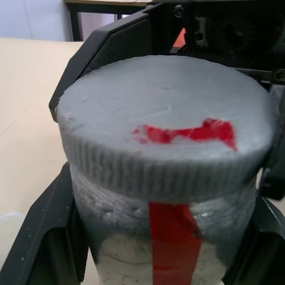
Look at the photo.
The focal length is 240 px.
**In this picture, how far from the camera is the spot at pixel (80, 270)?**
I'd estimate 2.6 in.

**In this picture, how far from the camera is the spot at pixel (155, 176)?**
I'd estimate 2.1 in.

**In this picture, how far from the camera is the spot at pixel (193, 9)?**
I'd estimate 4.1 in.

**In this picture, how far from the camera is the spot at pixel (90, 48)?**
I'd estimate 3.1 in.

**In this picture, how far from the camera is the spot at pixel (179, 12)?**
I'd estimate 4.2 in.

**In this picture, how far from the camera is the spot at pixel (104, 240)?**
I'd estimate 2.4 in.

